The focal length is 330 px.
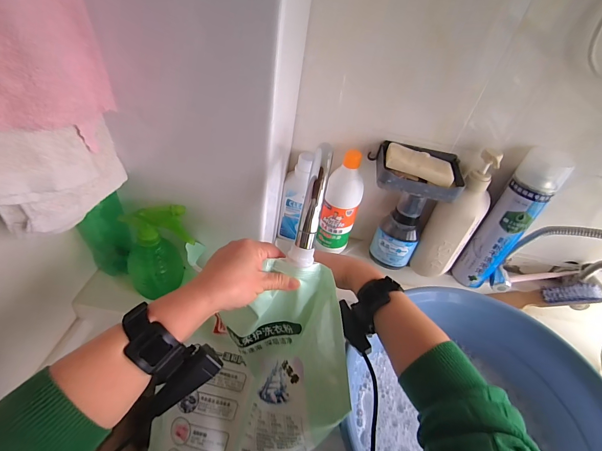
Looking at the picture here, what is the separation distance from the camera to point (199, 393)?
18.09 inches

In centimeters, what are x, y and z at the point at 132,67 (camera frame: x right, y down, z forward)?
(-21.6, -20.2, 42.1)

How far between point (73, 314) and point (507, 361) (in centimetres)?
69.3

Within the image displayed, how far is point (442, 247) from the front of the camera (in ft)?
1.963

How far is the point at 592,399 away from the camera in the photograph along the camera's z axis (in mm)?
445

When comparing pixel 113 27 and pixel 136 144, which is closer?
pixel 113 27

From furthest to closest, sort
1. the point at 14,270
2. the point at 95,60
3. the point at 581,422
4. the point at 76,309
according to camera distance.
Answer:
the point at 76,309
the point at 581,422
the point at 14,270
the point at 95,60

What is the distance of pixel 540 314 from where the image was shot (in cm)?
68.7

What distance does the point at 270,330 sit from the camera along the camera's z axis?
0.440 metres

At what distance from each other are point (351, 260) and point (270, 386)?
0.629ft

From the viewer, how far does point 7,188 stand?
0.303 metres

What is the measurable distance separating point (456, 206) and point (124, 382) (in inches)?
20.02

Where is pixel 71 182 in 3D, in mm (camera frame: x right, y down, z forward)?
(-238, -45, 342)

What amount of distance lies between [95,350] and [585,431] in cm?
60.2

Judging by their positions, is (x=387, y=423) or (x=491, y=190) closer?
(x=387, y=423)

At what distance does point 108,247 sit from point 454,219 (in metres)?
0.572

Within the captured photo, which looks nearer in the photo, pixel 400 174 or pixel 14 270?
pixel 14 270

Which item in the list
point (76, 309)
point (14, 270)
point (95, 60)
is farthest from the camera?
point (76, 309)

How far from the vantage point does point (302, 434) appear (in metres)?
0.392

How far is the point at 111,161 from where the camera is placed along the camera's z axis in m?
0.410

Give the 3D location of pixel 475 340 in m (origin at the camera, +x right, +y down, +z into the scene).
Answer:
(0.296, 0.196, 0.565)

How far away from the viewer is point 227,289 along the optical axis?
0.323 meters

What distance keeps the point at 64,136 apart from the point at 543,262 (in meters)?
0.822
